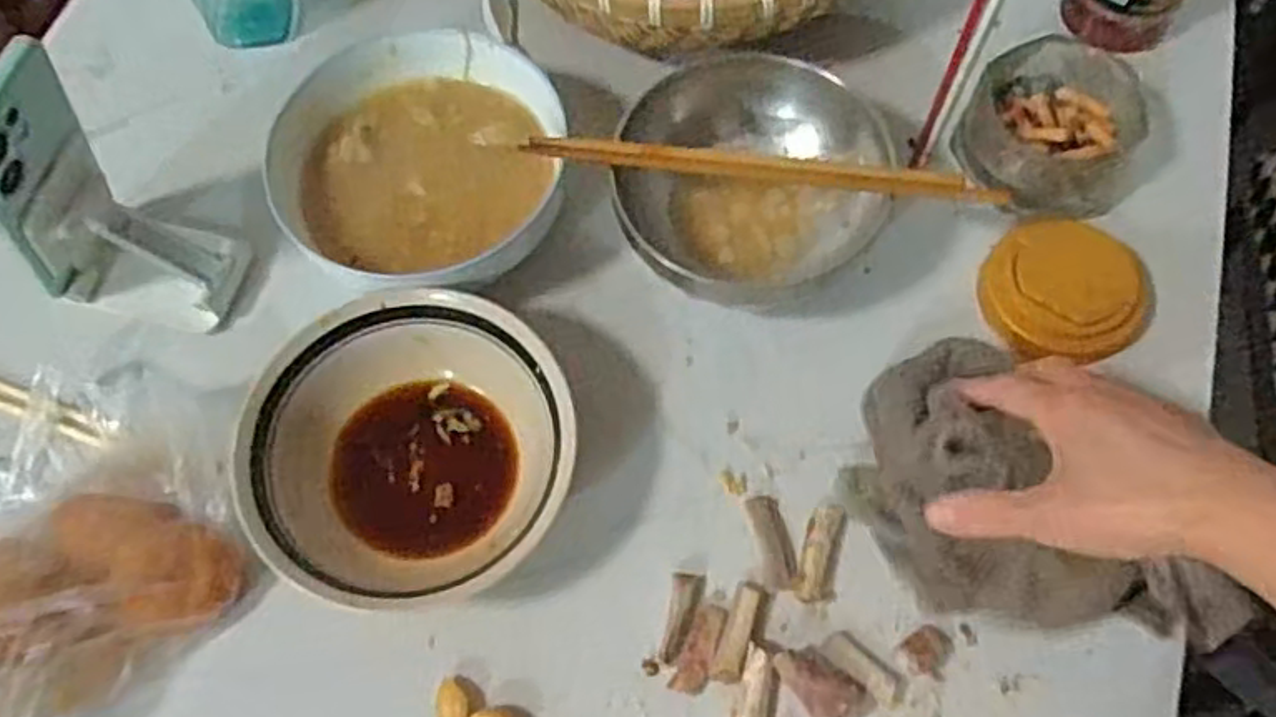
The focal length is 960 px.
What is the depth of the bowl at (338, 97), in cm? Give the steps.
Edges: (264, 169), (562, 169)
Actual size ≈ 18.1 cm
Size in the image = 562 - 264 = 298 px
Depth = focal length * actual size / size in the image = 960 * 18.1 / 298 = 58.3 cm
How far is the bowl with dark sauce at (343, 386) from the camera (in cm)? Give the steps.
Edges: (231, 448), (578, 448)
Actual size ≈ 18.6 cm
Size in the image = 578 - 231 = 347 px
Depth = focal length * actual size / size in the image = 960 * 18.6 / 347 = 51.5 cm
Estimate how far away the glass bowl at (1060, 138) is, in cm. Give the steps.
Edges: (954, 128), (1148, 128)
Actual size ≈ 11.8 cm
Size in the image = 1148 - 954 = 194 px
Depth = focal length * actual size / size in the image = 960 * 11.8 / 194 = 58.4 cm
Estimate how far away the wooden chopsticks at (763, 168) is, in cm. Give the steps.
Edges: (518, 146), (1005, 192)
Actual size ≈ 26.5 cm
Size in the image = sqrt((1005 - 518)^2 + (192 - 146)^2) = 489 px
Depth = focal length * actual size / size in the image = 960 * 26.5 / 489 = 52.0 cm
